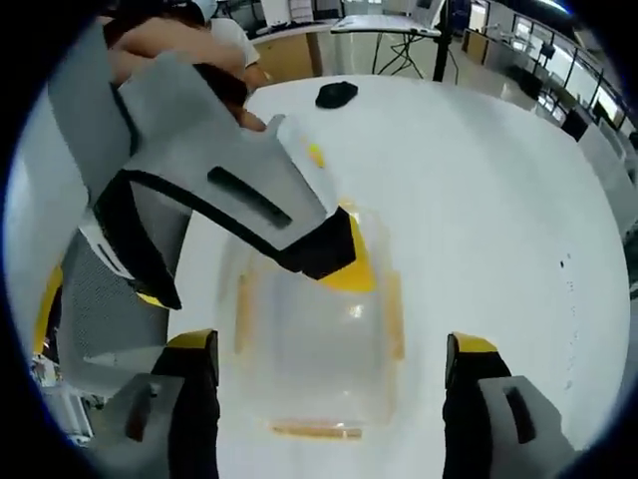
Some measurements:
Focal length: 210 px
[request] What's the camera depth reading for point (463, 157)? A rough figure will do. Tell me briefly.
[reply] Depth: 259 mm.
[request] What's the camera depth reading for point (427, 332)? A rough figure will do. Tell me briefly.
[reply] Depth: 179 mm.
[request] What's the camera depth reading for point (246, 226)? A rough figure will do. Tell me briefly.
[reply] Depth: 58 mm.
[request] What's the camera depth reading for point (395, 244)? A rough figure will do. Tell me briefly.
[reply] Depth: 219 mm.
[request] What's the camera depth reading for point (265, 379)? A rough figure will do. Tell me briefly.
[reply] Depth: 178 mm.
[request] What's the camera depth reading for point (360, 213)? A rough figure will do. Tell me briefly.
[reply] Depth: 238 mm.
[request] Give me the depth of point (334, 65). A rough figure will do. Tell me briefly.
[reply] I'd estimate 1380 mm.
[request] how far is point (360, 213) from point (265, 379) in real life
A rough figure will do. Tell me briefly.
[reply] 210 mm or so.
